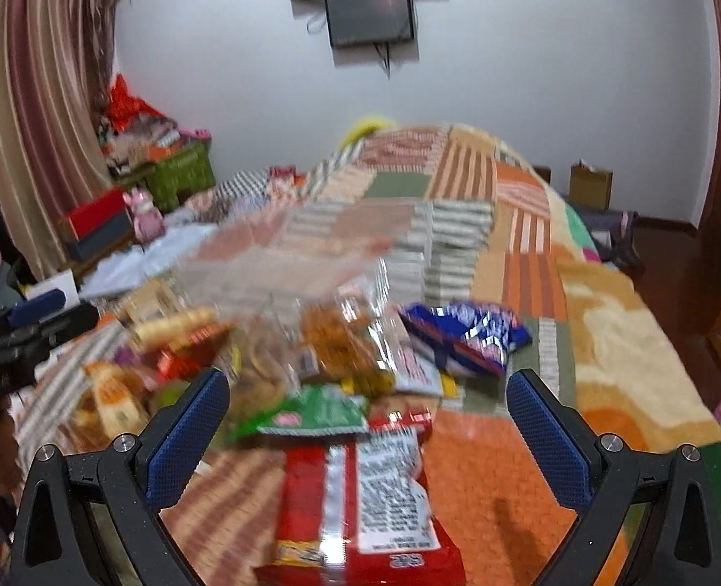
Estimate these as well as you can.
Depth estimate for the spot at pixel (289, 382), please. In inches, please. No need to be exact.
That's 8 in.
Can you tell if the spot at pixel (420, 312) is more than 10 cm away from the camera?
yes
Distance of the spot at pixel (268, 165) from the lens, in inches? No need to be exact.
Depth: 69 in.
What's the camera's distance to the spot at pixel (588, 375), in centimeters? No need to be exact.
Somewhere near 21 cm.
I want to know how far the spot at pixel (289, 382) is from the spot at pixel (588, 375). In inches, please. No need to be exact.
Just about 9 in.
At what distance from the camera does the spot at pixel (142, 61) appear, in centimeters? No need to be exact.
Depth: 137 cm.
